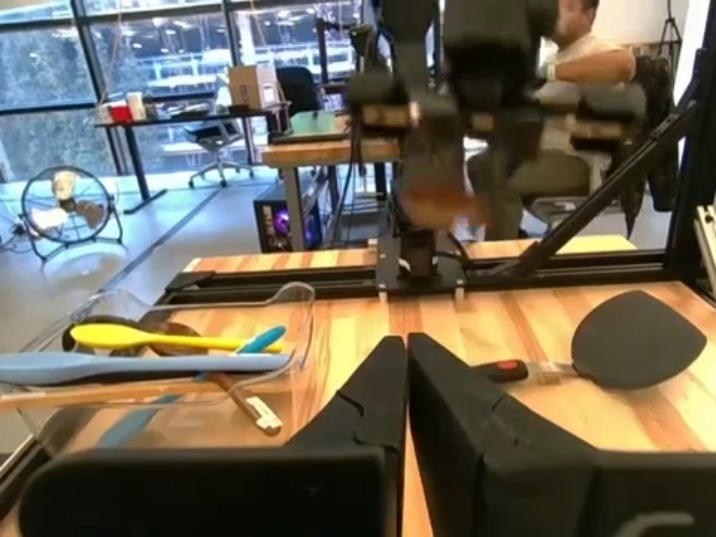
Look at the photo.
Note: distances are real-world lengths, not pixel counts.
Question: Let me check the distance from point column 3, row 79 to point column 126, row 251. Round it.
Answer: 252cm.

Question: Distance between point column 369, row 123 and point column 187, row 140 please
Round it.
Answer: 455cm.

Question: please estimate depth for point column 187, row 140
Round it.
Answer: 448cm.

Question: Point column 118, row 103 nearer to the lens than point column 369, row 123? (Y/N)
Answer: N.

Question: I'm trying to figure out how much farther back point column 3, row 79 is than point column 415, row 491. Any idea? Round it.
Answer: 403cm.

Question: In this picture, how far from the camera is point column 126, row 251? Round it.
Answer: 334cm.

